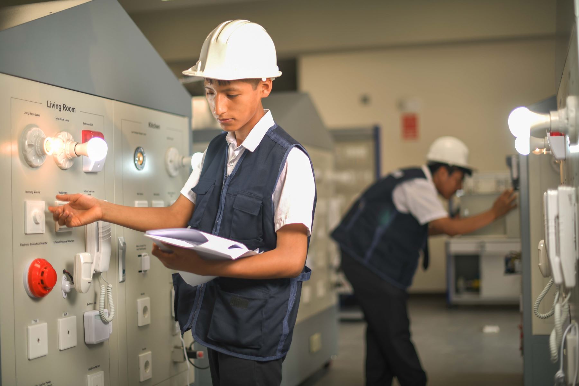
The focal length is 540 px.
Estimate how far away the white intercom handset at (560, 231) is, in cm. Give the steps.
Edge pixels: (562, 186), (566, 287)
Real size ≈ 22.4 cm
Size in the image = √((566 − 562)² + (287 − 186)²) = 101 px
Depth = focal length × real size / size in the image = 540 × 22.4 / 101 = 119.8 cm
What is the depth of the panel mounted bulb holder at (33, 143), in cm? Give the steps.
Edge pixels: (32, 125), (34, 167)
Real size ≈ 11.0 cm
Size in the image = √((34 − 32)² + (167 − 125)²) = 42 px
Depth = focal length × real size / size in the image = 540 × 11.0 / 42 = 141.4 cm
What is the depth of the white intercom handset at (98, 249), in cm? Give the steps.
Edge pixels: (98, 220), (98, 272)
Real size ≈ 15.6 cm
Size in the image = 272 − 220 = 52 px
Depth = focal length × real size / size in the image = 540 × 15.6 / 52 = 162.0 cm
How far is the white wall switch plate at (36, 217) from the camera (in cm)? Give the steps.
Edge pixels: (34, 200), (34, 234)
Real size ≈ 8.7 cm
Size in the image = 234 − 200 = 34 px
Depth = focal length × real size / size in the image = 540 × 8.7 / 34 = 138.2 cm
